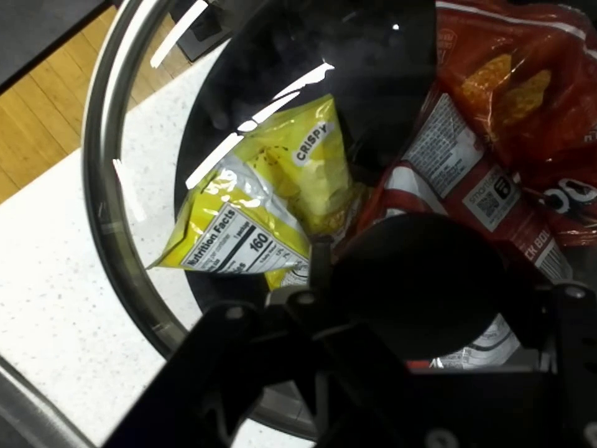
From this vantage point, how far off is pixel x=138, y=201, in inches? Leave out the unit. 12.2
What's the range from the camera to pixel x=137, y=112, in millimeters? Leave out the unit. 289
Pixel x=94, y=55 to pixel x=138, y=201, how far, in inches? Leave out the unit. 38.9
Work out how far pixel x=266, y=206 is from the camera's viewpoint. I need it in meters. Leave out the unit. 0.216
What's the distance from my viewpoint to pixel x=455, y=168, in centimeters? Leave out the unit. 22.9
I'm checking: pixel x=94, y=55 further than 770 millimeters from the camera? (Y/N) Y
